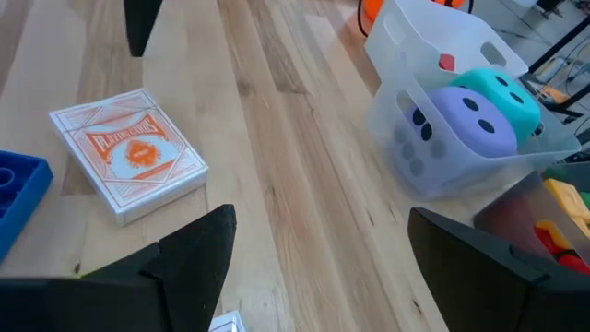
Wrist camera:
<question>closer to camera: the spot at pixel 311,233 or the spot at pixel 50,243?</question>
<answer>The spot at pixel 50,243.</answer>
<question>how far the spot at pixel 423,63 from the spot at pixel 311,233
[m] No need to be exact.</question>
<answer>About 0.26 meters.</answer>
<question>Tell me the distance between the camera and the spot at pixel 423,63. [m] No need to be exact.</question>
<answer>About 0.36 meters.</answer>
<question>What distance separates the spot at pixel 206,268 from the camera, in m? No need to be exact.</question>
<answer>About 0.08 meters.</answer>
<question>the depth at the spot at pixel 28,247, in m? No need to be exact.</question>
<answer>About 0.17 meters.</answer>
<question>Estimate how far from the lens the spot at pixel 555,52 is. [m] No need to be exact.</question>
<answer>About 2.99 meters.</answer>
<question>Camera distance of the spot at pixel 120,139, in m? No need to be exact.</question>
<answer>About 0.21 meters.</answer>
